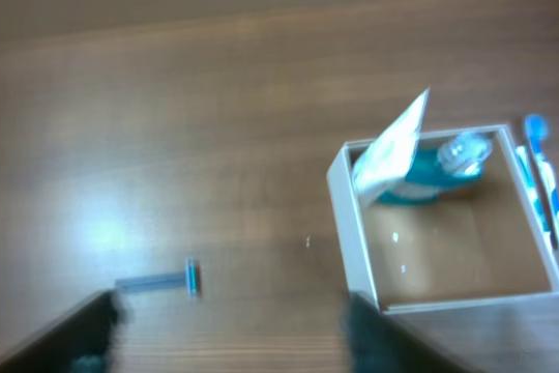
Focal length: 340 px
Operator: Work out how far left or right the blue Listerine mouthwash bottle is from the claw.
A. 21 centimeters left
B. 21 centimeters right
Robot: B
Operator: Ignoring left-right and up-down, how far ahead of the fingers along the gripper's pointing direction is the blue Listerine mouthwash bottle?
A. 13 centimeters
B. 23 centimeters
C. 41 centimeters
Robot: B
